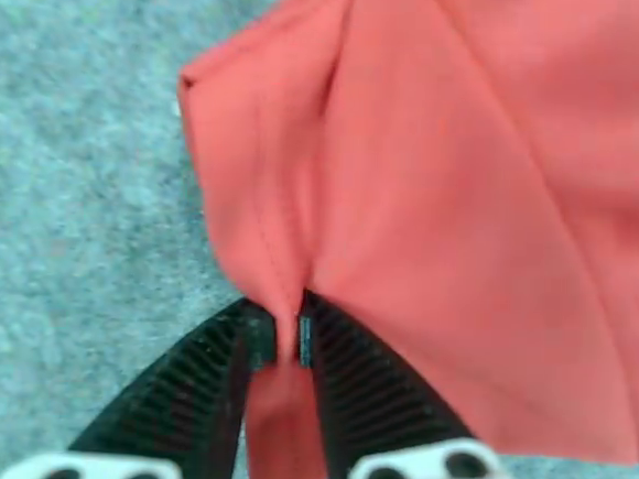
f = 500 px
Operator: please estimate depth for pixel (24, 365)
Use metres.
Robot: 0.126
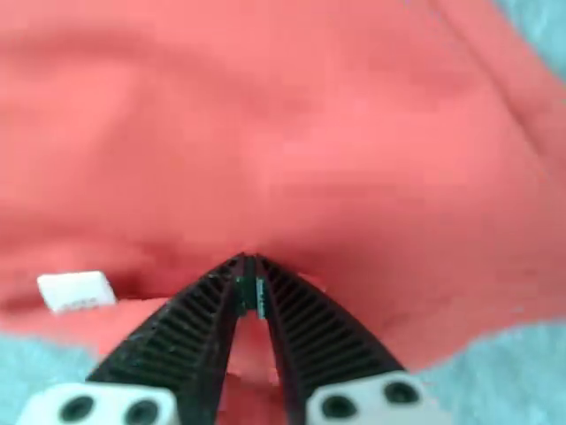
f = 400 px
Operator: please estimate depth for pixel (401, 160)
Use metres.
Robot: 0.119
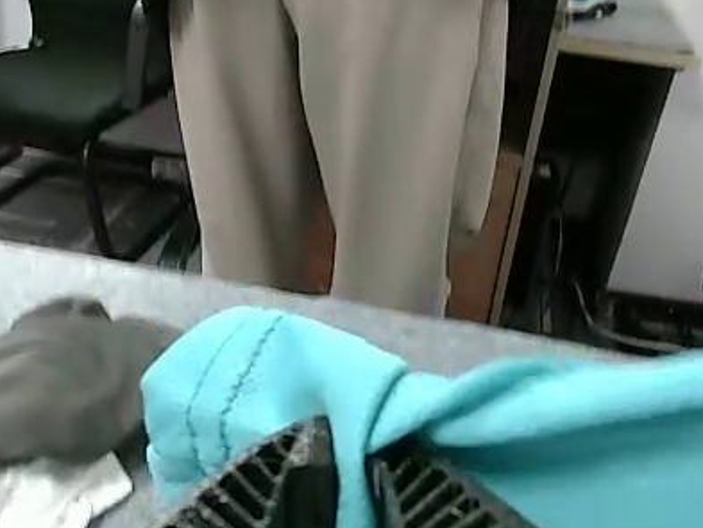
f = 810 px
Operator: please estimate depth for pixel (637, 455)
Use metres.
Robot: 0.128
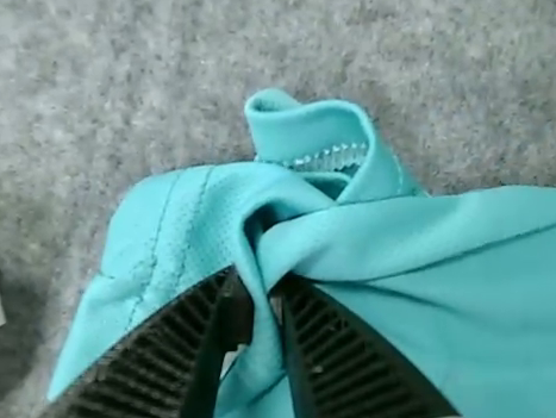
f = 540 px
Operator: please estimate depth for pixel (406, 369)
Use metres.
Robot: 0.092
